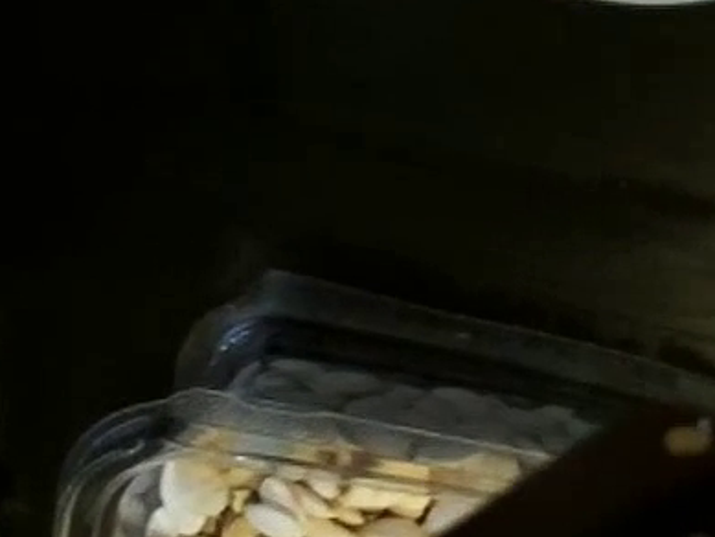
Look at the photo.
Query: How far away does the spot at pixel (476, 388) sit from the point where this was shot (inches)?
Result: approx. 13.7 in
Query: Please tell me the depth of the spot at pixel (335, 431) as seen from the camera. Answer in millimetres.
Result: approx. 324 mm
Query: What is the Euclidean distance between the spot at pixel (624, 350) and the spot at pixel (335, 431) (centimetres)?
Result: approx. 7.9 cm
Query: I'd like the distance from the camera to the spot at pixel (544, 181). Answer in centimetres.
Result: approx. 33.3 cm
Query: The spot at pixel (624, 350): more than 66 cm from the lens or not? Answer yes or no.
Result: no
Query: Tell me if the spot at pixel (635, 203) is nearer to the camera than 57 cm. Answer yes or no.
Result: yes
